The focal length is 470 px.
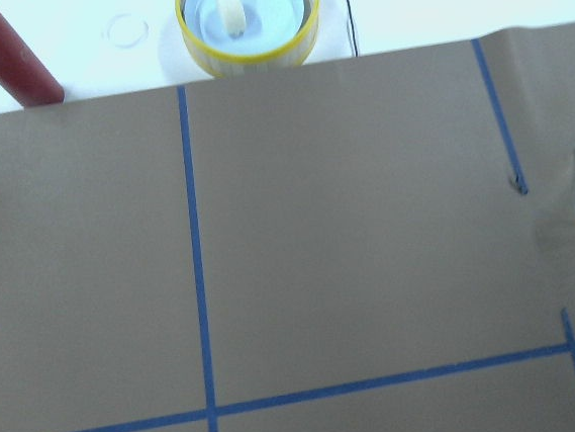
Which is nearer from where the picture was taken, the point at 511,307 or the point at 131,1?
the point at 511,307

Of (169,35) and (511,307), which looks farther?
(169,35)

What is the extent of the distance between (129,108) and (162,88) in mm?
51

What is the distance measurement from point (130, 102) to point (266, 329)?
34.9 centimetres

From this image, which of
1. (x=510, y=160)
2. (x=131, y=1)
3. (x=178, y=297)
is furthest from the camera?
(x=131, y=1)

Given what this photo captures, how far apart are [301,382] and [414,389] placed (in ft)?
0.409

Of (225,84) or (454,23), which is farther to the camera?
(454,23)

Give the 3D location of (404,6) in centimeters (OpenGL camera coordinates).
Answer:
(17.4, 31.1, -69.1)

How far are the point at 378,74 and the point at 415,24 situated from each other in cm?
11.4

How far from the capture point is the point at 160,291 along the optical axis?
55.3 cm

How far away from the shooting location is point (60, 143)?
24.12 inches

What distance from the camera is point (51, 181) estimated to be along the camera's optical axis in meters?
0.597

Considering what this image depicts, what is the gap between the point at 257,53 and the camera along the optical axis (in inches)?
25.33

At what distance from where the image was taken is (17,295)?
553mm

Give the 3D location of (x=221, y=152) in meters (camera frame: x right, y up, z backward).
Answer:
(-0.085, 0.082, -0.606)

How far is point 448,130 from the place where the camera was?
0.614 m

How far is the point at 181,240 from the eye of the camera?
57.1 cm

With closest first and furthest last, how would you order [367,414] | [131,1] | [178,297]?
[367,414]
[178,297]
[131,1]

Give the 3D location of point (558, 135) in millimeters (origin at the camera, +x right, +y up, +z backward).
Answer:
(354, 106, -608)

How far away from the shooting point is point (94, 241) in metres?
0.572

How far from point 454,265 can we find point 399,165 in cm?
14.2

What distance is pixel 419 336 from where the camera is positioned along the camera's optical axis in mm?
532

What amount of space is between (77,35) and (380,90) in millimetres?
438
